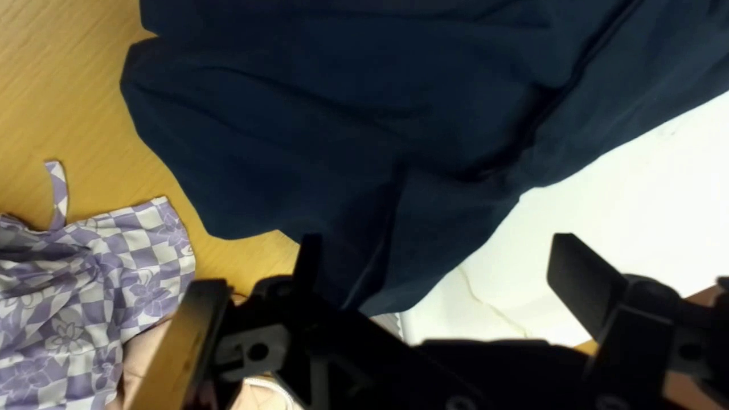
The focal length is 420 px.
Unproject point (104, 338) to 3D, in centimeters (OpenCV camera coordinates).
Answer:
(-17.3, 8.9, 28.0)

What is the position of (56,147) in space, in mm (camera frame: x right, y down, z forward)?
(-200, -37, 272)

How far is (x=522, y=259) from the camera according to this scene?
0.749 ft

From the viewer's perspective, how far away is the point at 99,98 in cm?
27.1

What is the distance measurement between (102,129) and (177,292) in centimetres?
12.4

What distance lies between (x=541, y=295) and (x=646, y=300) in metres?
0.138

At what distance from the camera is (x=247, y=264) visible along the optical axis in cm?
34.1

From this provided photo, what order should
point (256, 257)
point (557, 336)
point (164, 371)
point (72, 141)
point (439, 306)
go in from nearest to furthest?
point (164, 371) < point (439, 306) < point (557, 336) < point (72, 141) < point (256, 257)

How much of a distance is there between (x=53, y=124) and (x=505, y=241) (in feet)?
0.939

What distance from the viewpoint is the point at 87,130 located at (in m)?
0.275

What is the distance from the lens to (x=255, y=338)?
96mm

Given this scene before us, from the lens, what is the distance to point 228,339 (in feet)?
0.308

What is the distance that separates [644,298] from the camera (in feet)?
0.349

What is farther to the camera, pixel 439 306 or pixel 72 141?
pixel 72 141

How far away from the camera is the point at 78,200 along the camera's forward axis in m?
0.285

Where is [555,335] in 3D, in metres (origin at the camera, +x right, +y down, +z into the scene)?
(0.113, 0.077, 0.245)

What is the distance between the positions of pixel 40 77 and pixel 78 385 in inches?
7.52

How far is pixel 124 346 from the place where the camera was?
300 mm

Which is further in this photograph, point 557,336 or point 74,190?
point 74,190

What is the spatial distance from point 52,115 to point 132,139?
0.046 metres

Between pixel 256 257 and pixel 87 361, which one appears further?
pixel 256 257

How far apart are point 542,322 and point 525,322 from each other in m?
0.011

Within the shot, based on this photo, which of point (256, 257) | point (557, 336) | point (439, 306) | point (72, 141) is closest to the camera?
point (439, 306)
